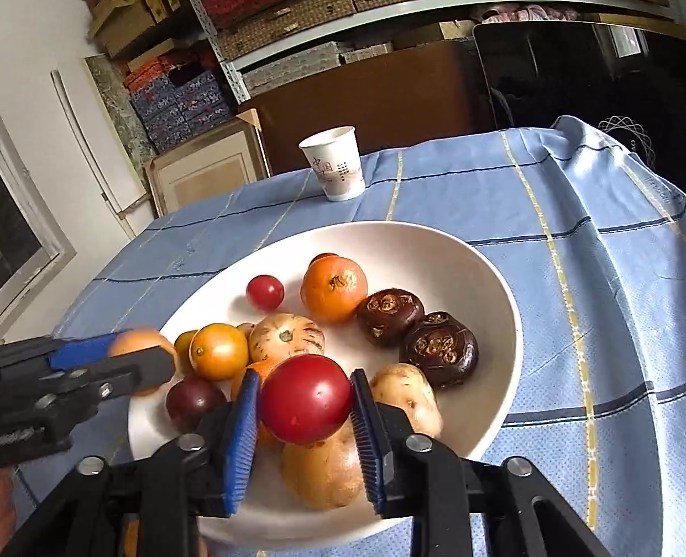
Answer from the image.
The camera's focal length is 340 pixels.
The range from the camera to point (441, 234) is 0.241m.
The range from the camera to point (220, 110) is 1.292m.
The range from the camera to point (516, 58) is 0.790m.
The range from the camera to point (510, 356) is 0.146m.
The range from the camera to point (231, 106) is 1.278m.
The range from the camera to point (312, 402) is 0.101m.
